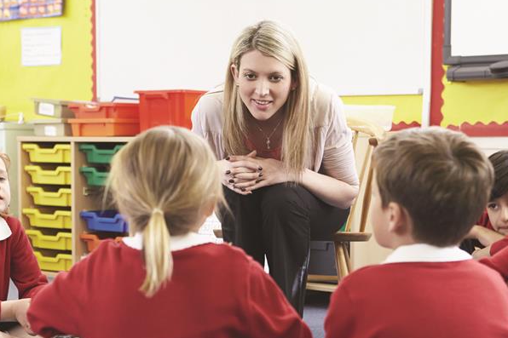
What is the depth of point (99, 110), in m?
3.740
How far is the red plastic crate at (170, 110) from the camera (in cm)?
353.4
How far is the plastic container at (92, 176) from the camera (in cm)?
380.5
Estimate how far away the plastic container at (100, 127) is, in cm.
375.8
